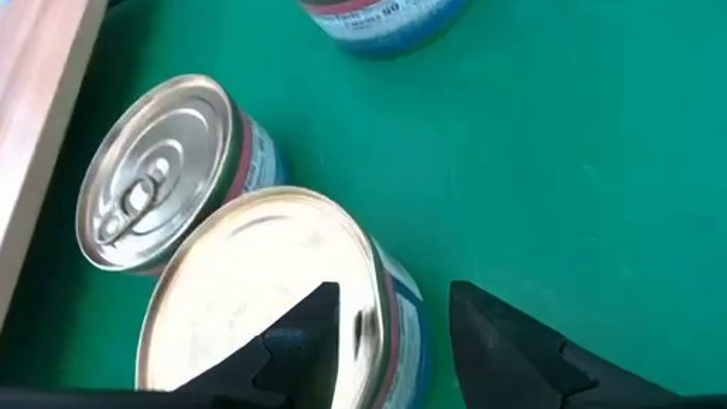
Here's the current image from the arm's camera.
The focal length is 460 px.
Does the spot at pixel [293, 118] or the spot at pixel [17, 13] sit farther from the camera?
the spot at pixel [17, 13]

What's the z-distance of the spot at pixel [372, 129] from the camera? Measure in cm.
19 cm

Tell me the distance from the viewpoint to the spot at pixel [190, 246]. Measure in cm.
15 cm

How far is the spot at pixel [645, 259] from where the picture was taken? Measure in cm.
13 cm

